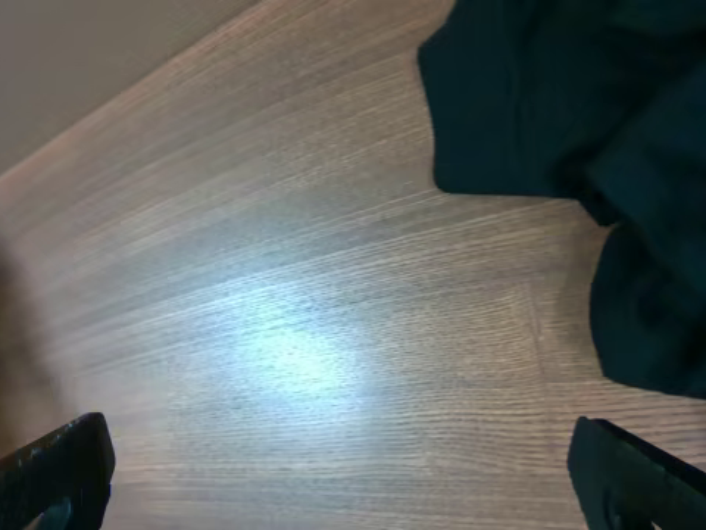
Tell me how far it is between pixel x=77, y=146 and pixel x=599, y=131. Use cm. Roughly is fine. Just the number.
52

Of pixel x=205, y=470 and pixel x=384, y=309, which sits deeper in the scene?
pixel x=205, y=470

Give me the range from the camera to pixel x=68, y=395. Use cm. Roughly is fine. Just the number.
48

